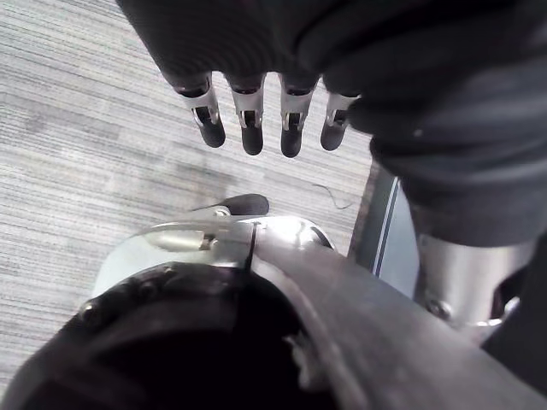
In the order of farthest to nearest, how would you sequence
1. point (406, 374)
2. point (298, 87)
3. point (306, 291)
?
1. point (298, 87)
2. point (306, 291)
3. point (406, 374)

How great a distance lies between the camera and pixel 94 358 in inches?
3.40

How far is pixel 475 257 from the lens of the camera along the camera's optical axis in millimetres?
72

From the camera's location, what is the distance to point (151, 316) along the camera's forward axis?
0.337 feet

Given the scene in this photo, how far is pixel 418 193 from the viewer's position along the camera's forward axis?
70 mm

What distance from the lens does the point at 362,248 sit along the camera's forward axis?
2.047 ft

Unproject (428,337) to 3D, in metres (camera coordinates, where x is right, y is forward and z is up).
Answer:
(0.039, 0.068, -0.033)

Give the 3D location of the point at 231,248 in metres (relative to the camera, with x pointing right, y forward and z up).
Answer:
(-0.028, 0.146, -0.021)

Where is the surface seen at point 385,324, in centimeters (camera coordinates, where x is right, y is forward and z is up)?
(2.9, 7.3, -3.2)

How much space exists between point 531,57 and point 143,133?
23.96 inches

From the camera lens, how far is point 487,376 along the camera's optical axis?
0.06 metres

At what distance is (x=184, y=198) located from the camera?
0.56 meters

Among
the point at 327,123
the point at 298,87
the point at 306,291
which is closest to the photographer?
the point at 306,291

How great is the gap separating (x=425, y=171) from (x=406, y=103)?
0.68 inches

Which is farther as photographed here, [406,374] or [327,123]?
[327,123]

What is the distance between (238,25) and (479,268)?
9.4 cm

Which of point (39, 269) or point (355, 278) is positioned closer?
point (355, 278)

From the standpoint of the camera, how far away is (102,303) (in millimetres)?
102

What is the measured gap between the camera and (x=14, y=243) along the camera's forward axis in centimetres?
49.0

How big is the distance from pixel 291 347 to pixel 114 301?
7.3 centimetres

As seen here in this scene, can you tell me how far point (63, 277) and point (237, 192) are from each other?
1.245ft

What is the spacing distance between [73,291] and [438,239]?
0.65 metres

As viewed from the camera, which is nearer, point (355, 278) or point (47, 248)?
point (355, 278)
